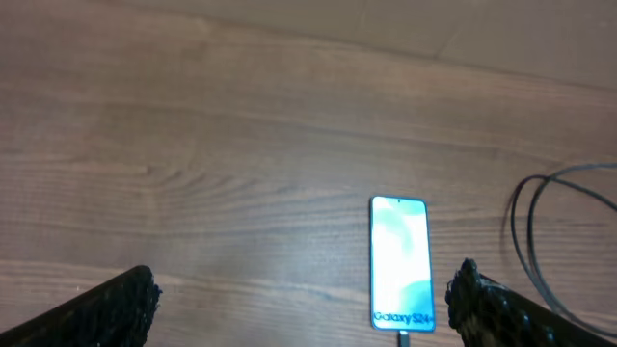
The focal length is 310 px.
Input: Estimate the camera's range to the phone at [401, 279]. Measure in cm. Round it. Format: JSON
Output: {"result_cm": 37}
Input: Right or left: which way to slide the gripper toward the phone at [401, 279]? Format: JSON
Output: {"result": "right"}
